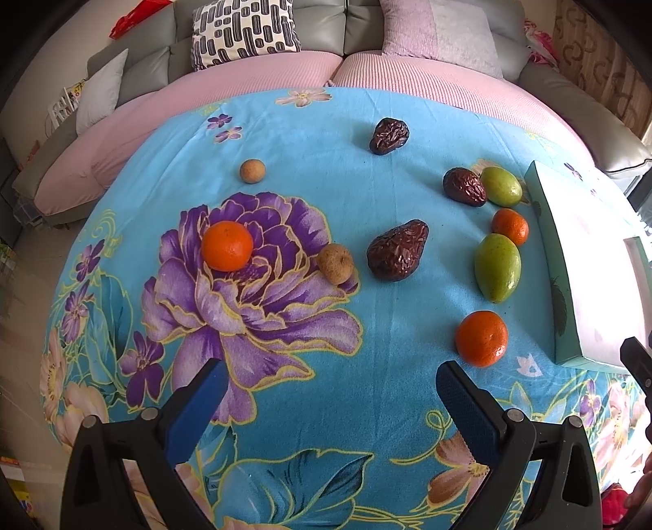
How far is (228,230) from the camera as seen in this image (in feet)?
0.535

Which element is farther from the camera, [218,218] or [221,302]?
[218,218]

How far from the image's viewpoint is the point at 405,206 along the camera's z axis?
201 mm

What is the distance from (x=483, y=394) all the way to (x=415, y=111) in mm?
377

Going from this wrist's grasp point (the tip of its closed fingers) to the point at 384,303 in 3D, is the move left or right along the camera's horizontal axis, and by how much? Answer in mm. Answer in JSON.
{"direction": "right", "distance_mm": 36}

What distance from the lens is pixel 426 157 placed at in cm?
23.8

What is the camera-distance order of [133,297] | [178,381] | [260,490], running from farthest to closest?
[133,297] > [178,381] > [260,490]

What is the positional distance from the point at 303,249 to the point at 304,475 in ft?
0.506

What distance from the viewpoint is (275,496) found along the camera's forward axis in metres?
0.106

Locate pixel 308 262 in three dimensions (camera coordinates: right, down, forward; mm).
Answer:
(-16, -18, 181)

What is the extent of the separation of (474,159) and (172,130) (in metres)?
0.460

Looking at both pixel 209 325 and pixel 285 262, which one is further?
pixel 285 262

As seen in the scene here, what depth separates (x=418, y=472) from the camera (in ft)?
0.364

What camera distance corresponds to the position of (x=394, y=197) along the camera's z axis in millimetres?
206

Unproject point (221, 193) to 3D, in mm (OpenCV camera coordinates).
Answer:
(-108, -92, 218)

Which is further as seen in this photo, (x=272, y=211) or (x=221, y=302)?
(x=272, y=211)

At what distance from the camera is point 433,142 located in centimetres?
25.3

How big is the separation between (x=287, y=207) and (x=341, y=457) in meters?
0.187

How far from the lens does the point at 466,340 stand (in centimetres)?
13.4

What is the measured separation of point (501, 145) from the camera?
259mm

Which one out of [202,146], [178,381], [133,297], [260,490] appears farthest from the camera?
[202,146]

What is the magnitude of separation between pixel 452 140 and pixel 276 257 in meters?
0.271

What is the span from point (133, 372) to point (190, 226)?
13.7 centimetres

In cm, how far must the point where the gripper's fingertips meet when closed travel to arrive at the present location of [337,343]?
2.3

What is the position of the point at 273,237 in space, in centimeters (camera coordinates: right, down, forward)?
(-4.5, -4.0, 19.0)

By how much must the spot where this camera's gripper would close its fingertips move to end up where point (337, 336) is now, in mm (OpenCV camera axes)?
(4, -4, 25)

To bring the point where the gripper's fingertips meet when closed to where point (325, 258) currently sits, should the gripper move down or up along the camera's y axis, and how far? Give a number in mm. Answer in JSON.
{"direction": "up", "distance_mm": 53}
